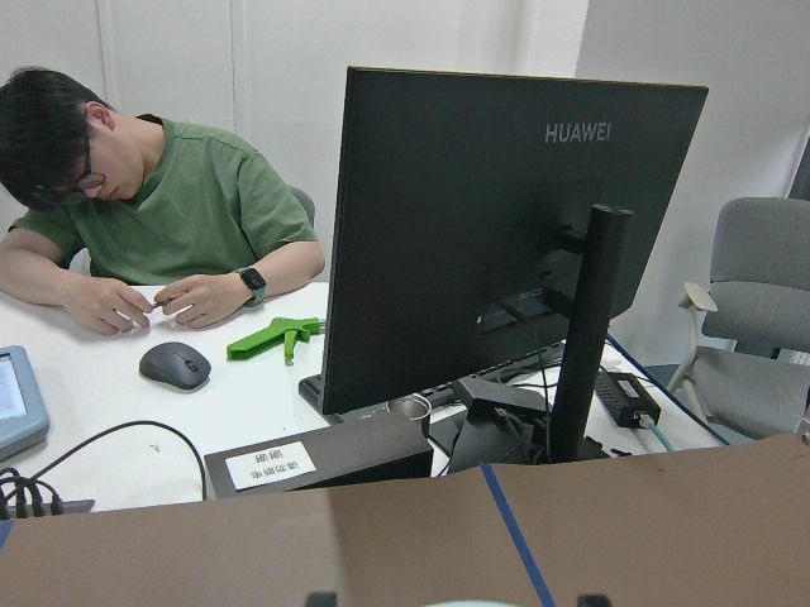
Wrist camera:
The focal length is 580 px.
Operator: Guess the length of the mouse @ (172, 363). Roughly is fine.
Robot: About 96mm
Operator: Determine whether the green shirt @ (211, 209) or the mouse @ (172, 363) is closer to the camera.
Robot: The mouse
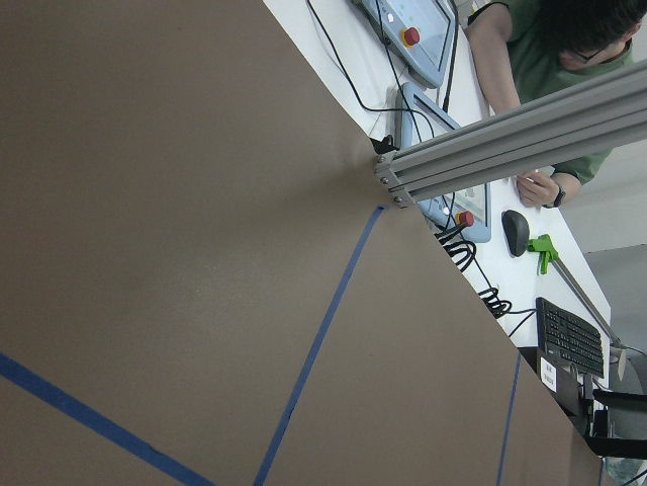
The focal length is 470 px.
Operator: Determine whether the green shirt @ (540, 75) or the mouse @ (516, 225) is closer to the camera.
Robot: The mouse
